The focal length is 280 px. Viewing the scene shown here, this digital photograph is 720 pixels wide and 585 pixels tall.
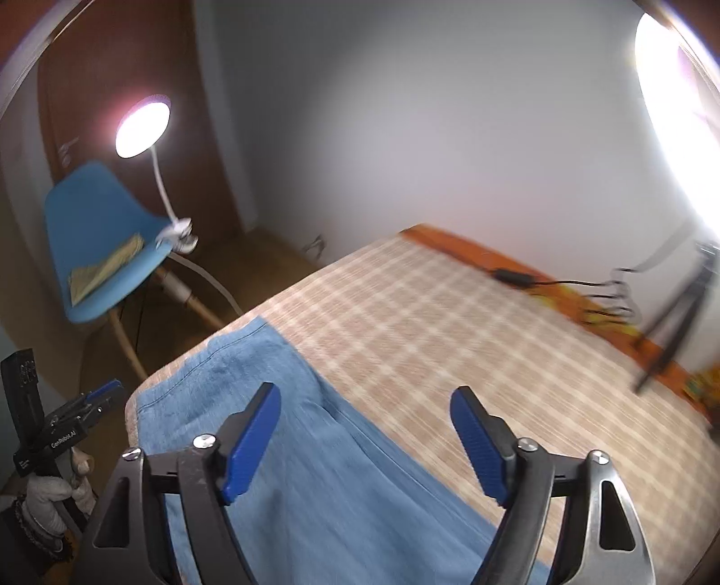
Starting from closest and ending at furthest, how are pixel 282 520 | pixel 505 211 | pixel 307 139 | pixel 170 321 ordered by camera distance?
pixel 282 520, pixel 505 211, pixel 307 139, pixel 170 321

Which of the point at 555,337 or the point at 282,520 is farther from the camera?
the point at 555,337

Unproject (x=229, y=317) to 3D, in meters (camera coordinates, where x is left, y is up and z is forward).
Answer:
(0.505, -0.034, 0.957)

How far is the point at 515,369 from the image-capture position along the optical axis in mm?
272

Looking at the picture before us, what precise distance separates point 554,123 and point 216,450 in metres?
0.423

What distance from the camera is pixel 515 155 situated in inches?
11.92

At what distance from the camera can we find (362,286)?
0.421 meters

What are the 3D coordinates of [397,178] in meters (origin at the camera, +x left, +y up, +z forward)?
(-0.069, 0.268, 0.529)

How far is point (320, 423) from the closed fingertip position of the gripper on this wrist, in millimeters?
159

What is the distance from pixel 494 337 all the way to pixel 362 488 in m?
0.225

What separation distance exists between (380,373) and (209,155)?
5.121ft

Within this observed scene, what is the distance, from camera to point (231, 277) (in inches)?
45.56

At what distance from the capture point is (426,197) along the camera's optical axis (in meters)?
0.496

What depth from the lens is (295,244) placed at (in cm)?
123.0

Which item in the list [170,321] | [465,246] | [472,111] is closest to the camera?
[472,111]

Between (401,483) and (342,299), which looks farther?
(342,299)

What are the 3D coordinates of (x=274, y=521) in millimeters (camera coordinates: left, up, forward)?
(82, -197, 190)

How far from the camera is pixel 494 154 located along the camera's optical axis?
32.9 centimetres

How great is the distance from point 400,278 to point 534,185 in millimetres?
248

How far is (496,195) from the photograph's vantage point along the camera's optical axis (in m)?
0.371

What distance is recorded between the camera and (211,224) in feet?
4.629

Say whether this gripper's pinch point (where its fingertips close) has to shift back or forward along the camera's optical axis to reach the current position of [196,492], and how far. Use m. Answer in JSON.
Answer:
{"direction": "back", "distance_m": 0.082}

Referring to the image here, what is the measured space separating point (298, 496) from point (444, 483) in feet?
0.439

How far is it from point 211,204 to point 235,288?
2.211 feet

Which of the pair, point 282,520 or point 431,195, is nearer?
point 282,520

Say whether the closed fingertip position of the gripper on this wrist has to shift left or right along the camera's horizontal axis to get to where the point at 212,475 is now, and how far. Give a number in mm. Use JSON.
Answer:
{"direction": "left", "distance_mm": 42}

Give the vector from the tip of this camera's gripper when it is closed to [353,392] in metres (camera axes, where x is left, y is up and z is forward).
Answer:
(0.012, -0.056, 0.165)
